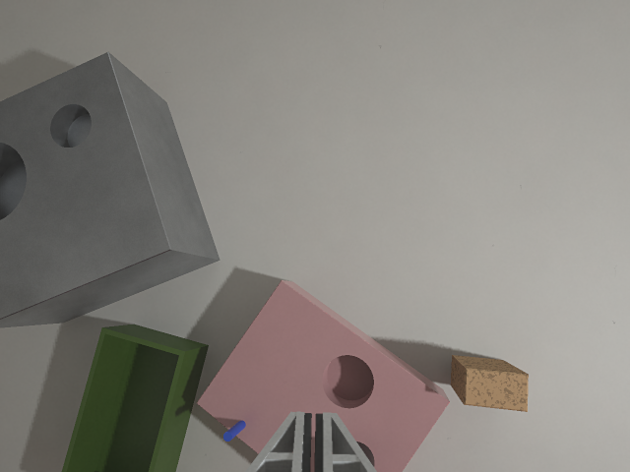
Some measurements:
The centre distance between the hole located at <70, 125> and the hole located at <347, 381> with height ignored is 222 millimeters.
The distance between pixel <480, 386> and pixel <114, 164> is 239 millimeters.
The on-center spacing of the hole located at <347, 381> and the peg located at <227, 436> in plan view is 70 millimeters.
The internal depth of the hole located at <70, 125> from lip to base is 16 millimeters.
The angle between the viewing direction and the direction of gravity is 12 degrees.
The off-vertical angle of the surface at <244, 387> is 90 degrees.
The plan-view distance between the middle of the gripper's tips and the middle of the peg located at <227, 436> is 80 millimeters.
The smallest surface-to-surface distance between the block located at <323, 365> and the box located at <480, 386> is 5 millimeters.
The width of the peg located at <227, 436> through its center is 5 millimeters.
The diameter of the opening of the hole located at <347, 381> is 31 millimeters.
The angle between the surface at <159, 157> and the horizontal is 90 degrees.
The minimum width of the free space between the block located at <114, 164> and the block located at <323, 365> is 53 millimeters.
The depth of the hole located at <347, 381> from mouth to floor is 22 millimeters.
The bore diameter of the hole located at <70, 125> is 27 millimeters.
